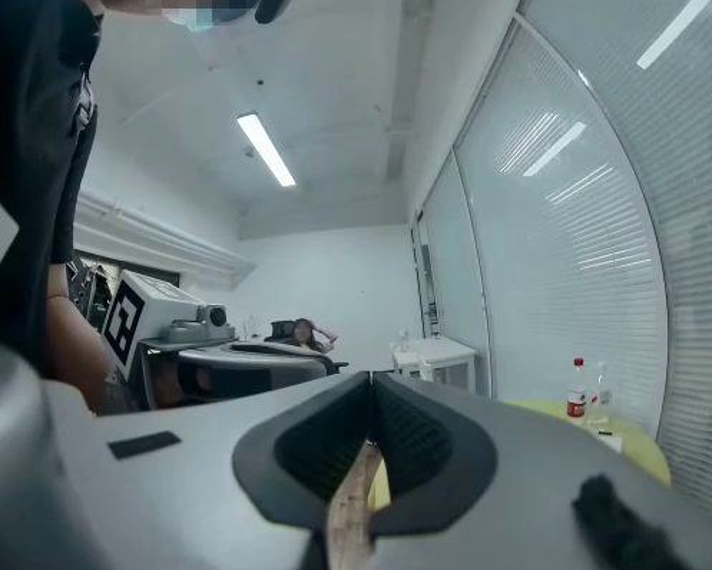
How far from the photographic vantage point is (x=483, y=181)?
117.2 centimetres

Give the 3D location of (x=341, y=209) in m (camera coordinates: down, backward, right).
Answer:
(-1.293, -3.577, -0.257)

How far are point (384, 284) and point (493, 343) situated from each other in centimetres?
220.4

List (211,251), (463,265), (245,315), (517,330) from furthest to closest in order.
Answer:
(245,315) > (211,251) > (463,265) > (517,330)

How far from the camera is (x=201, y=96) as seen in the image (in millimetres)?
1551

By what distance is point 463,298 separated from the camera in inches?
66.77

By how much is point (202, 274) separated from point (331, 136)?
2771mm

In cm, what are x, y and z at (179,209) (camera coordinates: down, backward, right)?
(-95.1, -235.7, -237.6)

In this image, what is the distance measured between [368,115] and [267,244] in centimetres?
261.6

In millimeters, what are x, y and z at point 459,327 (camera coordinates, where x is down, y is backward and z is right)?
(398, -1835, 932)

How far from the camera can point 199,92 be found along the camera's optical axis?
149.7cm

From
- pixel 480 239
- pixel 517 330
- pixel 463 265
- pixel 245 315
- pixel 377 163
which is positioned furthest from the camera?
pixel 245 315

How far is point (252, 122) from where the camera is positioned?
153.5cm

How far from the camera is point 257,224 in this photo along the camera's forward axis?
12.066ft

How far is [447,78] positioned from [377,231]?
8.084ft

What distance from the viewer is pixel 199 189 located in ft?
8.727

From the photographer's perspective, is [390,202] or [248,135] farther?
[390,202]

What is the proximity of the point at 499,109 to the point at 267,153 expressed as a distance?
214.0cm

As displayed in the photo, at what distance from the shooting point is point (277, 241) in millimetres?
3609

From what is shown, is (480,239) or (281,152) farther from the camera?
(281,152)

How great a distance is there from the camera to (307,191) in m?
3.658

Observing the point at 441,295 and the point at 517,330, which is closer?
the point at 517,330

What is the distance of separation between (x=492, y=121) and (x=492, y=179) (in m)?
0.360
